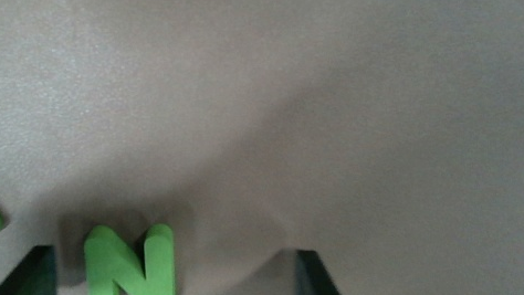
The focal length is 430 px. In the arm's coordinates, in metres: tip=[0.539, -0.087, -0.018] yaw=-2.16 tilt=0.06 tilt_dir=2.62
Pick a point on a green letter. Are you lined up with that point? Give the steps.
Green letter: at (114, 265)
Where the gripper would land: (175, 271)
Offset right in the picture ≈ -0.019 m
Offset up in the picture ≈ 0.014 m
Picture right, in the arm's axes = (cos(yaw), sin(yaw)) = (cos(-2.16), sin(-2.16)) = (-0.556, -0.831)
Picture up, in the arm's axes = (-sin(yaw), cos(yaw)) = (0.831, -0.556)
Move = offset right * picture right + offset up * picture up = -0.019 * (-0.556, -0.831) + 0.014 * (0.831, -0.556) = (0.022, 0.008) m
Goal = tip + move = (0.539, -0.087) + (0.022, 0.008) = (0.561, -0.079) m
Length of the move = sqrt(0.022^2 + 0.008^2) = 0.023 m
Lined up (within 0.02 m)? 0.023 >= 0.02, so no
